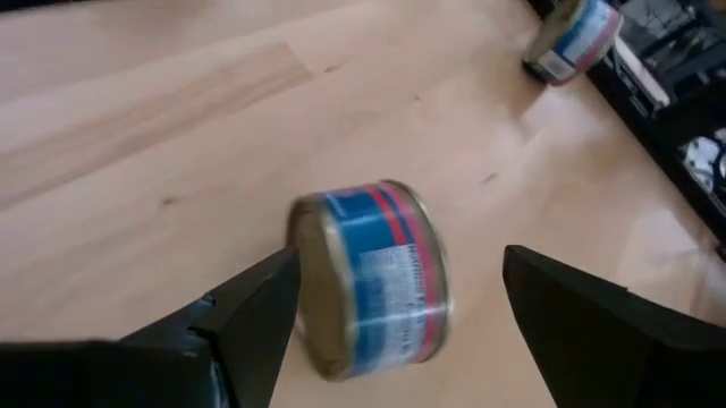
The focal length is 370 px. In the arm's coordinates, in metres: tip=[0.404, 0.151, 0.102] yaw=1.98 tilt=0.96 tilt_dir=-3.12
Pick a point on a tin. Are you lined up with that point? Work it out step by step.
Tin: at (369, 278)
Going straight down, the gripper lands at: (360, 286)
Gap right in the image ≈ 0.003 m
Gap up in the image ≈ 0.003 m
Image right, in the arm's axes = (cos(yaw), sin(yaw)) = (cos(1.98), sin(1.98)) = (-0.398, 0.917)
Image up, in the arm's axes = (-sin(yaw), cos(yaw)) = (-0.917, -0.398)
Move = gap right × image right + gap up × image up = 0.003 × (-0.398, 0.917) + 0.003 × (-0.917, -0.398) = (-0.004, 0.002) m
Target = tip + move = (0.404, 0.151) + (-0.004, 0.002) = (0.400, 0.153) m
Length of the move = √((-0.004)² + 0.002²) = 0.004 m
Lined up (within 0.02 m)? 0.004 < 0.02, so yes
